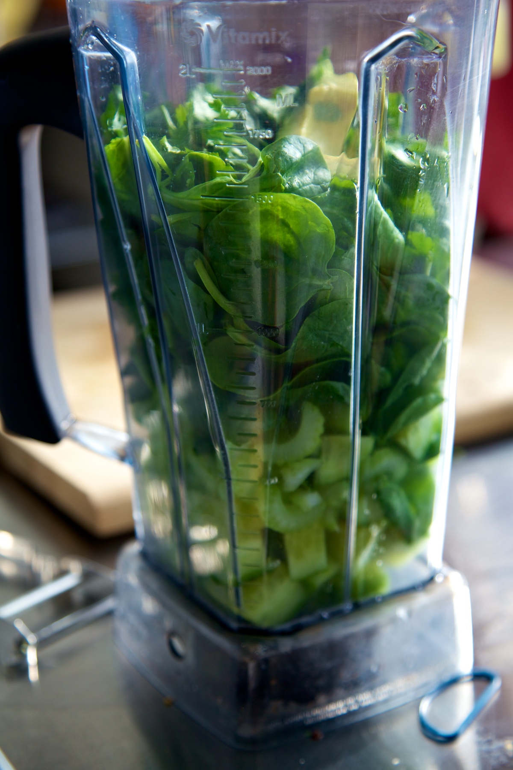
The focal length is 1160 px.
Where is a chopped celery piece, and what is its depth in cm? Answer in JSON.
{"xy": [272, 598], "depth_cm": 40.2}
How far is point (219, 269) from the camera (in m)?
0.359
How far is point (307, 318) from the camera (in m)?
0.366
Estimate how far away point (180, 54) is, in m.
0.348
